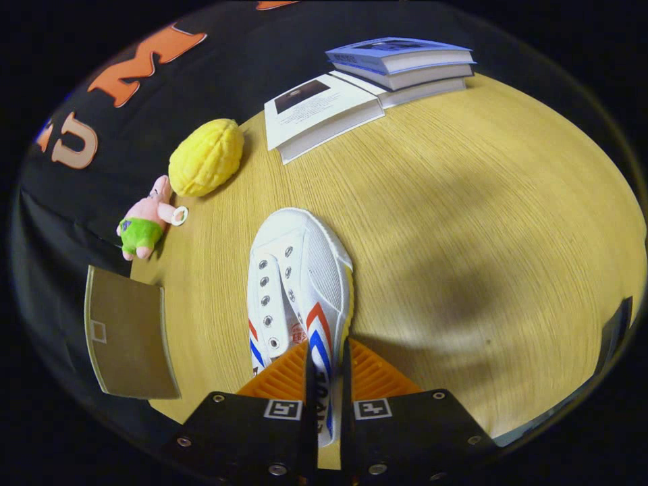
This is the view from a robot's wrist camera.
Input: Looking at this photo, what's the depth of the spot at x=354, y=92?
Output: Approx. 0.255 m
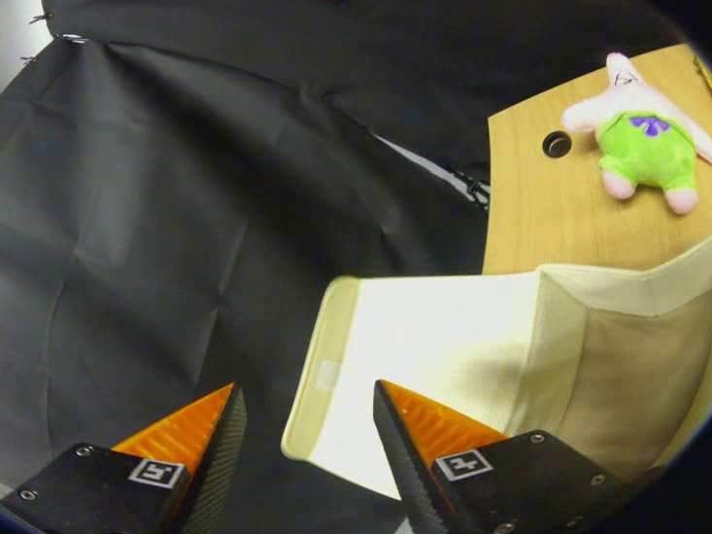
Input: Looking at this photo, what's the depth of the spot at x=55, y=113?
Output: Approx. 0.501 m
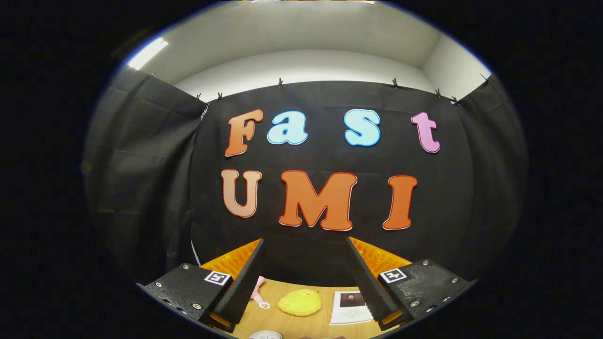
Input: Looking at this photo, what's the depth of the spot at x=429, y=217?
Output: Approx. 0.648 m
